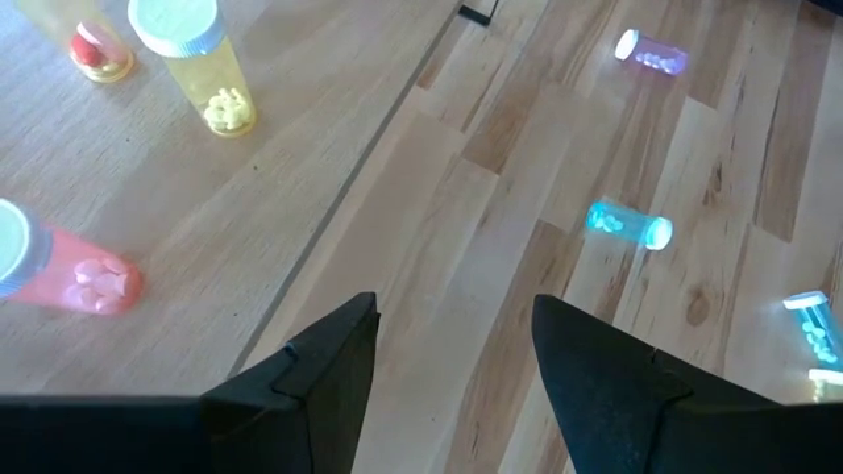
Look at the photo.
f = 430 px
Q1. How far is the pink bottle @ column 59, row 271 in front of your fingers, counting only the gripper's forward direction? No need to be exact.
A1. 16 mm.

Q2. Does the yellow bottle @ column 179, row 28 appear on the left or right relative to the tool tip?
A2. Left.

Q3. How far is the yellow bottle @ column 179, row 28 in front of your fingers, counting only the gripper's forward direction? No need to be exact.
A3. 52 mm.

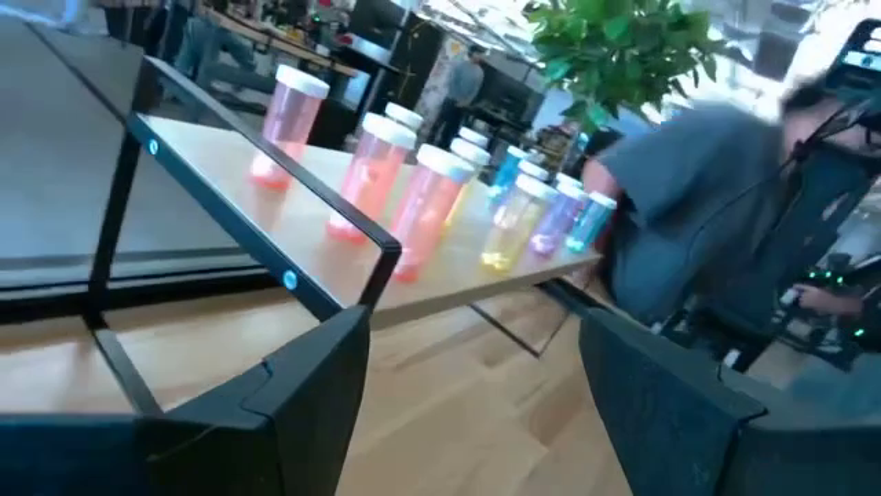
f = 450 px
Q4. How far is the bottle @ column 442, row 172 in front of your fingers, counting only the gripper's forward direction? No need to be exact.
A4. 95 mm.

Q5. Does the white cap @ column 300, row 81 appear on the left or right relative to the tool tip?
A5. Left.

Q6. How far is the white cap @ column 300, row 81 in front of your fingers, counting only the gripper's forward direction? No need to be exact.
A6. 146 mm.

